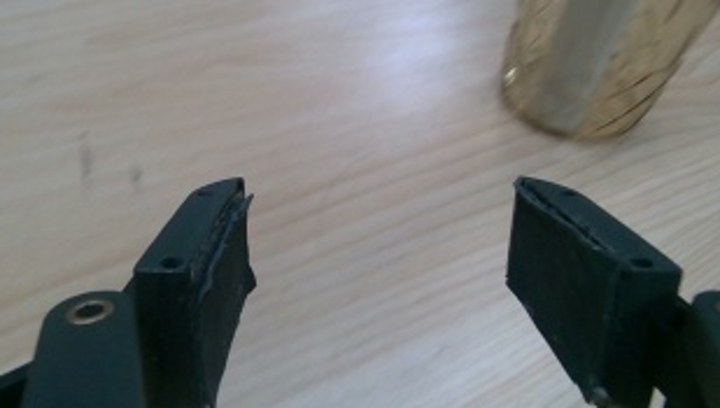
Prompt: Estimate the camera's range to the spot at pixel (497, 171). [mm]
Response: Approximately 231 mm

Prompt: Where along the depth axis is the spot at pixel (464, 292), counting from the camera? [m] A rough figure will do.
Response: Approximately 0.19 m

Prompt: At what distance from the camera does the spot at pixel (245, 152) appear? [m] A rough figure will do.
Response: Approximately 0.23 m

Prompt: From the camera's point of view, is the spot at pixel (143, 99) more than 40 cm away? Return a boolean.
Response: False

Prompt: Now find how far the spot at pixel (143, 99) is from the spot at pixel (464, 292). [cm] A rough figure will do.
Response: Approximately 18 cm

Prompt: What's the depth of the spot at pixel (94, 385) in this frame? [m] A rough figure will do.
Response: Approximately 0.05 m

